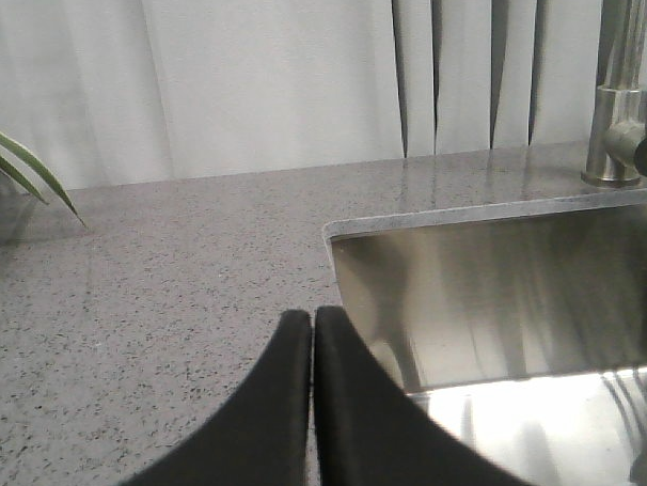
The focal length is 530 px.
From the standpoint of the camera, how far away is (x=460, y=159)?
62.0 cm

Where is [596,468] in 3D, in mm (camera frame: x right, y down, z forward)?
(232, 192, 468)

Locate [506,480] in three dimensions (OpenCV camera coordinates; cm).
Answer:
(2.1, 2.7, 6.3)

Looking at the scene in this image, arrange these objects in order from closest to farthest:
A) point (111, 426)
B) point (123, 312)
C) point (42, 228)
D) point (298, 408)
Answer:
point (298, 408) < point (111, 426) < point (123, 312) < point (42, 228)

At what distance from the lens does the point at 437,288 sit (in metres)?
0.51

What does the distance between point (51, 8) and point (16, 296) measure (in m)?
0.32

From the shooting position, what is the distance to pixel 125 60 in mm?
557

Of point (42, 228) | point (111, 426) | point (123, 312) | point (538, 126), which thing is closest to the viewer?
point (111, 426)

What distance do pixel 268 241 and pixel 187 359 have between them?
0.526 feet

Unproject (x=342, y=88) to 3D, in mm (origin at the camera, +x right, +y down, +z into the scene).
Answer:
(21, -178, 600)

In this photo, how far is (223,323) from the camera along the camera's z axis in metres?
0.34

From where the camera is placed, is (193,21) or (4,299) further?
(193,21)

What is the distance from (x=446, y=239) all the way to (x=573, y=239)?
123mm

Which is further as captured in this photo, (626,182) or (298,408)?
(626,182)

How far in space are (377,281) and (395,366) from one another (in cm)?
10.0

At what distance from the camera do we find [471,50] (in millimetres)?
593

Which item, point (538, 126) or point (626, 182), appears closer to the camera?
point (626, 182)

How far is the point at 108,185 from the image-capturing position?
616 millimetres

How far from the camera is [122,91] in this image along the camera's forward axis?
22.47 inches

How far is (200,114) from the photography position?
590 millimetres

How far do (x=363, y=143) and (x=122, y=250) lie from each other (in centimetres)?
31.1

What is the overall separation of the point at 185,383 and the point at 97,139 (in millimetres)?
401

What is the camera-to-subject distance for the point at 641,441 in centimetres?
48.9
